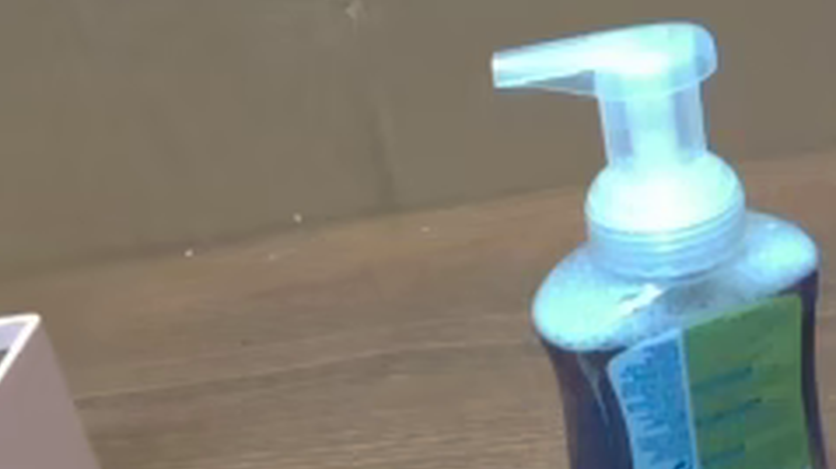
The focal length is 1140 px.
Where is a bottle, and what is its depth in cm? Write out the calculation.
Location: (676, 306)
Edge pixels: (540, 331), (815, 283)
Size in the image = sqrt((815 - 540)^2 + (331 - 283)^2) = 279 px
Actual size: about 7.8 cm
Distance = focal length * actual size / size in the image = 1140 * 7.8 / 279 = 31.9 cm
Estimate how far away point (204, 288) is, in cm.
61.4
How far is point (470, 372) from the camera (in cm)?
48.2
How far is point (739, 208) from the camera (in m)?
0.305
